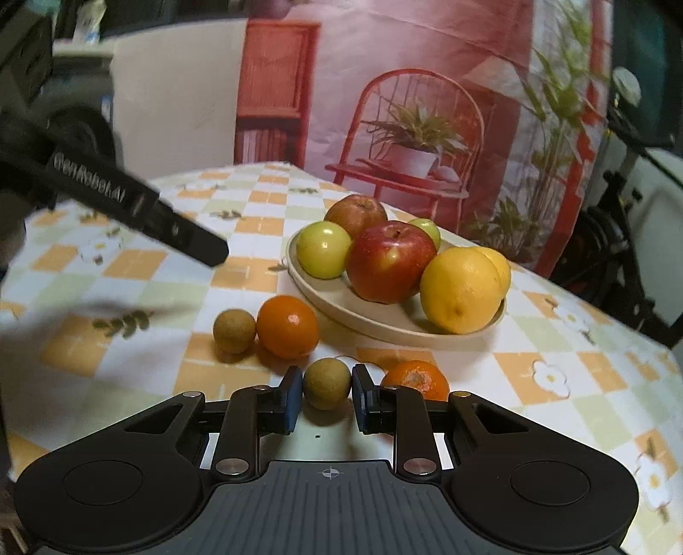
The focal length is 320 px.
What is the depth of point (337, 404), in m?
0.14
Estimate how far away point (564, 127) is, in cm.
74.1
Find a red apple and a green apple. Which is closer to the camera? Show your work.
Red apple: at (387, 261), depth ≈ 21.3 cm
Green apple: at (323, 243), depth ≈ 24.5 cm
Comparison: 21.3 < 24.5
Closer to the camera: red apple
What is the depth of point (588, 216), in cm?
91.2
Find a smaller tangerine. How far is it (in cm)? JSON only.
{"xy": [423, 376], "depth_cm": 15.7}
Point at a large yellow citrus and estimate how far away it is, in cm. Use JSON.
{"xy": [461, 282], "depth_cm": 17.9}
